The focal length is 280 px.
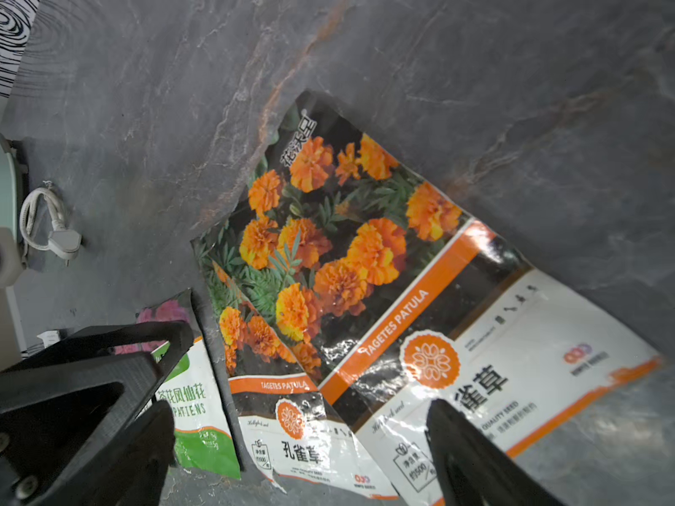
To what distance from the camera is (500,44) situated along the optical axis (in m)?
0.11

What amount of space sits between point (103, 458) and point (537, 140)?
16.1cm

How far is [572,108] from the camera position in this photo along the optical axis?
0.11 meters

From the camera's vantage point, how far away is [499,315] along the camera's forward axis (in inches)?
4.90

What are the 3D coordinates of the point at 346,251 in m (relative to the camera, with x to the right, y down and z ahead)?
(0.003, 0.000, 0.146)

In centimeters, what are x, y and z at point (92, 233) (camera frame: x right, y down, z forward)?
(-29.5, -2.1, 30.4)

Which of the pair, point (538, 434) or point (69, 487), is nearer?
point (69, 487)

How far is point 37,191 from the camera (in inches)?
13.61

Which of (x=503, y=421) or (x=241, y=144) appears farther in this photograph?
(x=241, y=144)

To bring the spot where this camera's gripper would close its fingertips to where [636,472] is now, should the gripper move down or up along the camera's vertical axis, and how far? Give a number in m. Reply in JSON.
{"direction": "down", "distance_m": 0.021}

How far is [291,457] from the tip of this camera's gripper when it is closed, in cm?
12.0

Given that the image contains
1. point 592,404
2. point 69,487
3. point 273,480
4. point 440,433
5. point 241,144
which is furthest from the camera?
point 273,480

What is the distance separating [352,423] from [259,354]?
74 millimetres

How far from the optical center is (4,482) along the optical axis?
99 millimetres

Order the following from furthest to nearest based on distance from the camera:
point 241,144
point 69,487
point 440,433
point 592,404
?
point 241,144 > point 592,404 > point 440,433 > point 69,487

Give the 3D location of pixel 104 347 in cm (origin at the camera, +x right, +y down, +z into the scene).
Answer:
(-14.7, 5.6, 16.0)

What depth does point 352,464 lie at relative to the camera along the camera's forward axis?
0.16m

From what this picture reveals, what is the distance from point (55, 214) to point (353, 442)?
426mm

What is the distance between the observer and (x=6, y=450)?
10.1cm

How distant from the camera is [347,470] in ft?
0.54

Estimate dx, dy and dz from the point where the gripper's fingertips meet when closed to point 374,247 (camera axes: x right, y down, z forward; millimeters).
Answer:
(29, -53, 46)

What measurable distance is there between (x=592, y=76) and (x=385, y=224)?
0.266 feet

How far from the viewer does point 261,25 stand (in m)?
0.16

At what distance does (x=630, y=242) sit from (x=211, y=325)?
0.771ft

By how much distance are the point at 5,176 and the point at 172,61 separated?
410mm

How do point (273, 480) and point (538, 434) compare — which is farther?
point (273, 480)

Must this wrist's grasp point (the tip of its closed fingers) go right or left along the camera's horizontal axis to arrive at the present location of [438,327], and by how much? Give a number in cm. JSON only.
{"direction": "right", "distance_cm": 5.6}
